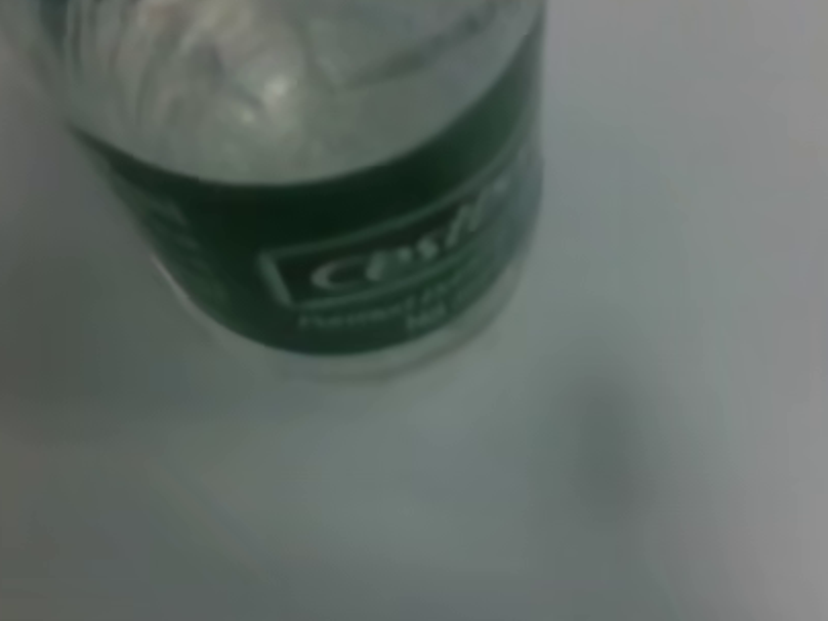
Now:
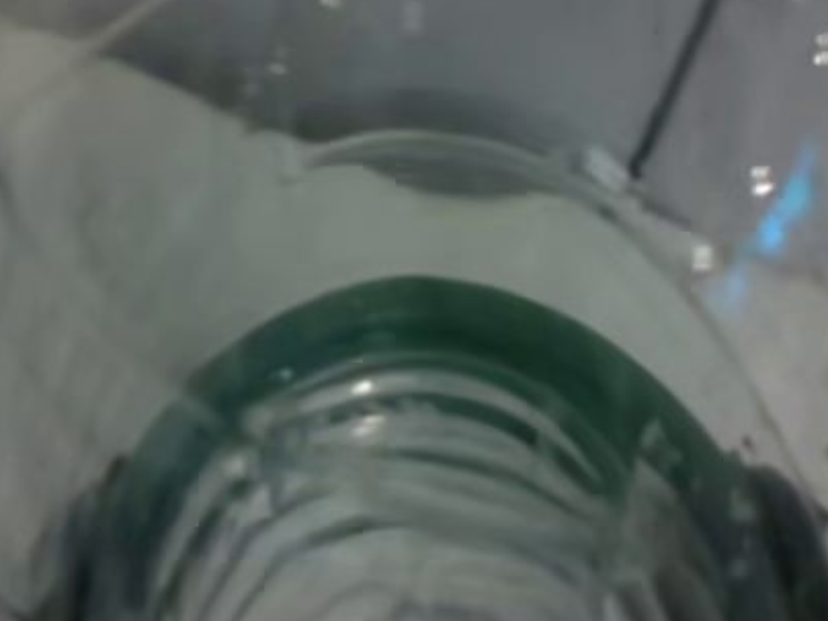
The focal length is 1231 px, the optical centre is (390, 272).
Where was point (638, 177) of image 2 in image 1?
out of view
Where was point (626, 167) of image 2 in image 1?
out of view
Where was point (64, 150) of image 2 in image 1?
out of view
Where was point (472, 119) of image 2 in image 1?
out of view
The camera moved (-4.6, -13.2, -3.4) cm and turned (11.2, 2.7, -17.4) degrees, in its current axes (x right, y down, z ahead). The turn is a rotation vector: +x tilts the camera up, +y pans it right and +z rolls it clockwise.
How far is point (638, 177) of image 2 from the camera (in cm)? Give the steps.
Same point in image 1: out of view, so can't triangulate
Depth by eye ≈ 36.0 cm
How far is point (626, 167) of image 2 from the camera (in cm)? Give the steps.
Same point in image 1: out of view, so can't triangulate
Depth by eye ≈ 36.1 cm
